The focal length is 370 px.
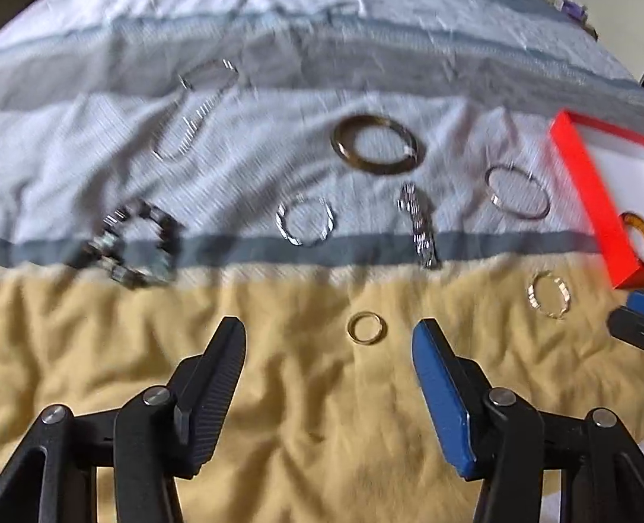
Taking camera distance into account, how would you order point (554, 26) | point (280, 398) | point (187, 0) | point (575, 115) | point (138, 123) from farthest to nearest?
point (554, 26)
point (187, 0)
point (575, 115)
point (138, 123)
point (280, 398)

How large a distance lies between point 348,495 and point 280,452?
4.1 centimetres

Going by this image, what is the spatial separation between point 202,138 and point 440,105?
9.72 inches

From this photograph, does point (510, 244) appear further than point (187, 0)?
No

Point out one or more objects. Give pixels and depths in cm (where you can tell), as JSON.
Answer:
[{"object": "striped bed cover", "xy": [261, 24], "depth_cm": 43.4}, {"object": "bead bracelet", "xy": [131, 252]}, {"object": "small gold ring", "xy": [367, 327]}, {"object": "long chain", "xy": [200, 114]}, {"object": "dark bangle", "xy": [376, 144]}, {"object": "red box", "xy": [585, 189], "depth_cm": 28.8}]

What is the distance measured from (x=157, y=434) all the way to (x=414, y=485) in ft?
0.491

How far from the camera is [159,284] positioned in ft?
0.696

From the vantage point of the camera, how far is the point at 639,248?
0.278 m

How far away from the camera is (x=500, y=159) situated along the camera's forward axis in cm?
31.9

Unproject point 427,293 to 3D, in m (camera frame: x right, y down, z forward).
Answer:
(0.068, 0.021, 0.228)

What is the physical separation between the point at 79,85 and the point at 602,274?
1.908ft

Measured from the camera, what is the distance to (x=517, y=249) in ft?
0.844

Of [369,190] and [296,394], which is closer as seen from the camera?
[296,394]

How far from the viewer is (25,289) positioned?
194 mm

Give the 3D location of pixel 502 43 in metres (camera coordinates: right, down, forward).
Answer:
(0.331, -0.391, 0.521)

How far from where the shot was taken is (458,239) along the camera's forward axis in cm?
25.5

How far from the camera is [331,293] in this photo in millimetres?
224

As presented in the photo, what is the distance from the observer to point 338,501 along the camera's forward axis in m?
0.153
